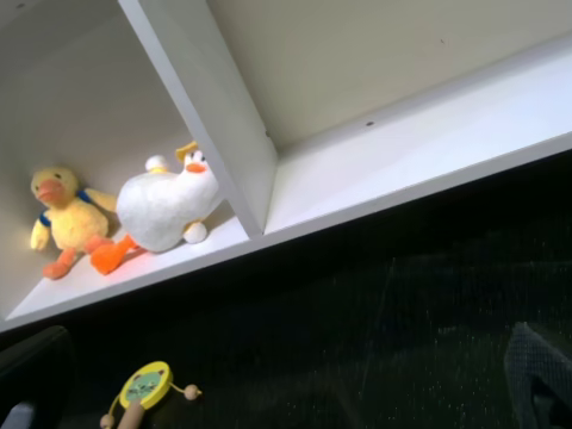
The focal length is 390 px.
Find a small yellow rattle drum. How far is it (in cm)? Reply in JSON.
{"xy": [149, 383], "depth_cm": 35.1}
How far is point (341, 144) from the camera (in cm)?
41.6
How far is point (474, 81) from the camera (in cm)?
39.7
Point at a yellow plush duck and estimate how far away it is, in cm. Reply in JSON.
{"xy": [73, 219], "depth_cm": 46.3}
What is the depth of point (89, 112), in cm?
46.2
